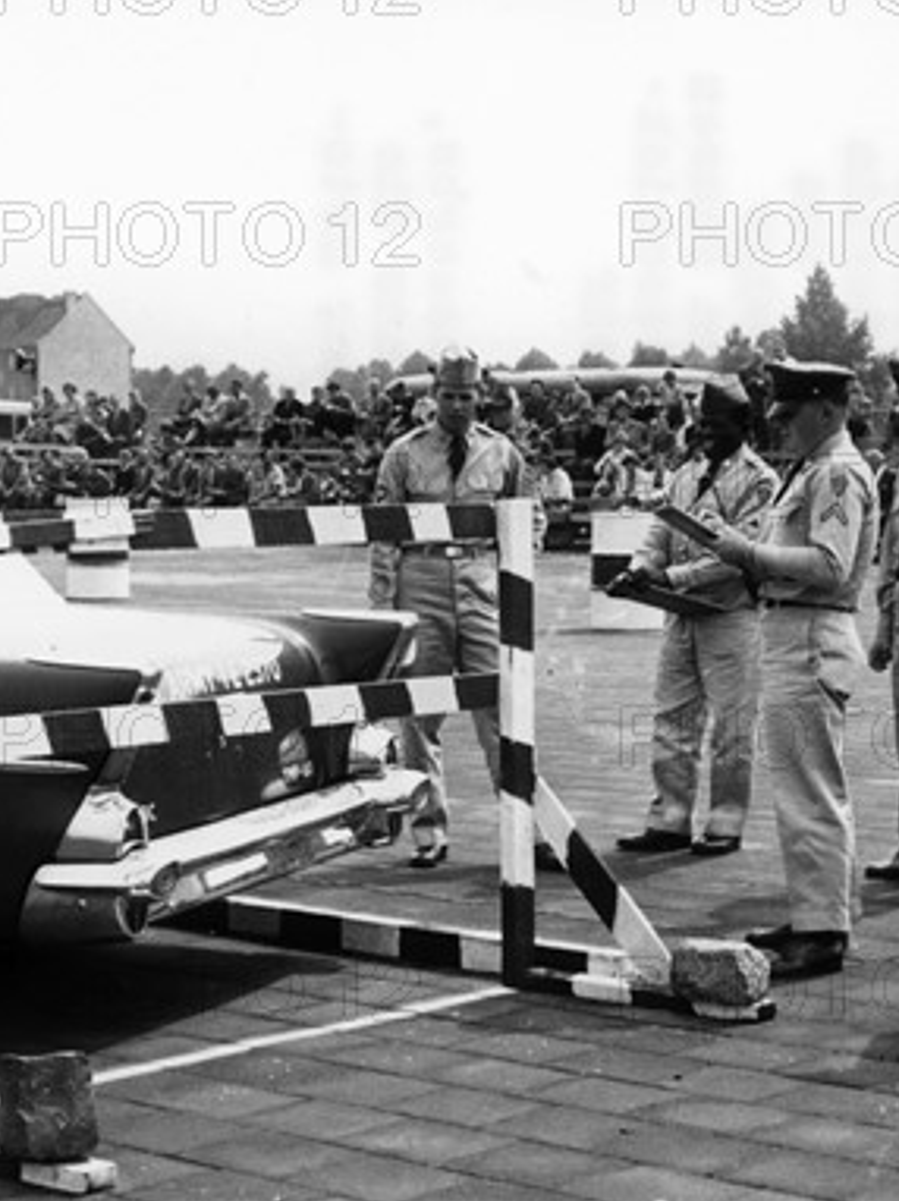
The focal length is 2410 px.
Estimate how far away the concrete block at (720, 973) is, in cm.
656.2
